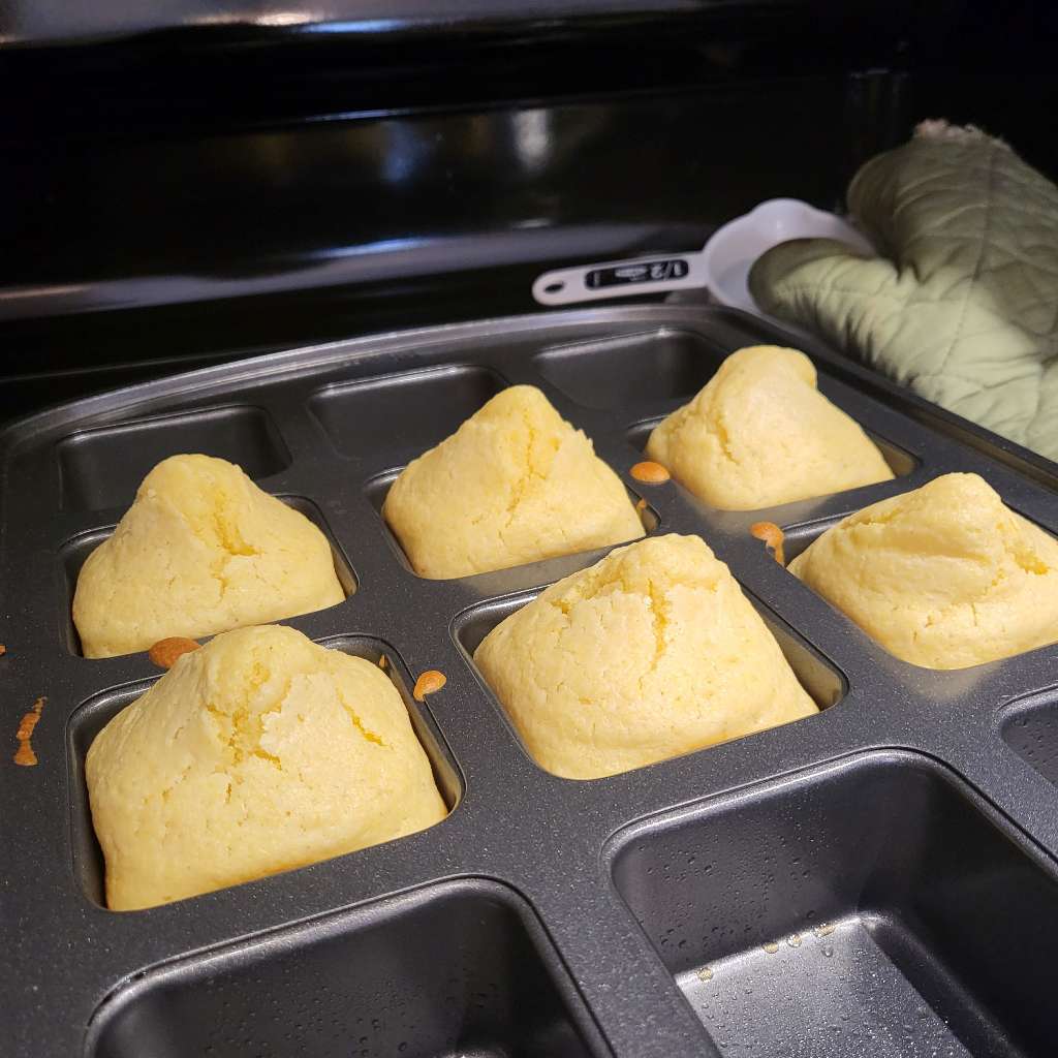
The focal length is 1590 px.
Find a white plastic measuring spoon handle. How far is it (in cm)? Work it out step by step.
Location: (619, 278)
Opposite edges: (532, 291), (702, 268)
Size in pixels = sqrt((702 - 532)^2 + (291 - 268)^2) = 172 px
Real size: about 5.2 cm
Depth = focal length * real size / size in pixels = 1590 * 5.2 / 172 = 48.1 cm
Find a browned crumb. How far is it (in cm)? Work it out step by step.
Location: (28, 735)
Opposite edges: (21, 765), (41, 695)
Size in pixels = sqrt((41 - 21)^2 + (765 - 695)^2) = 73 px
Real size: about 1.4 cm
Depth = focal length * real size / size in pixels = 1590 * 1.4 / 73 = 30.5 cm
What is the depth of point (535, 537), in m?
0.37
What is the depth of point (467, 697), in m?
0.32
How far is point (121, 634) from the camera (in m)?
0.34
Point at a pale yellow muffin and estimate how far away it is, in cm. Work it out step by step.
Location: (254, 768)
Opposite edges: (92, 816), (409, 720)
Size in pixels = sqrt((409 - 92)^2 + (816 - 720)^2) = 331 px
Real size: about 6.1 cm
Depth = focal length * real size / size in pixels = 1590 * 6.1 / 331 = 29.3 cm
